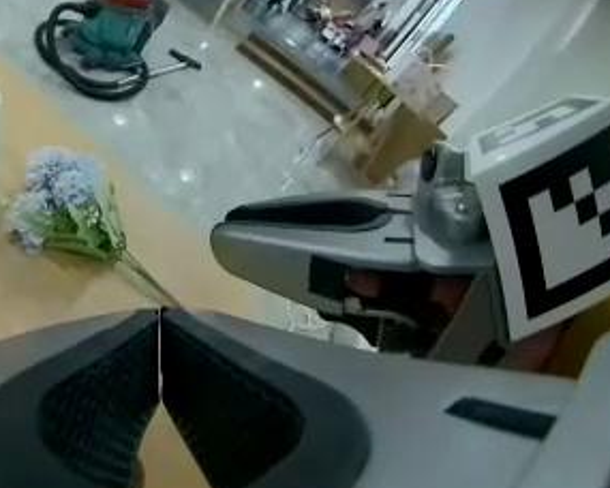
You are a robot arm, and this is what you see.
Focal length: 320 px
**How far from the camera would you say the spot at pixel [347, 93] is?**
3.6 meters

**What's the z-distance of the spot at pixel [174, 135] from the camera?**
1.4 meters

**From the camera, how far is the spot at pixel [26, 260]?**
0.3 meters

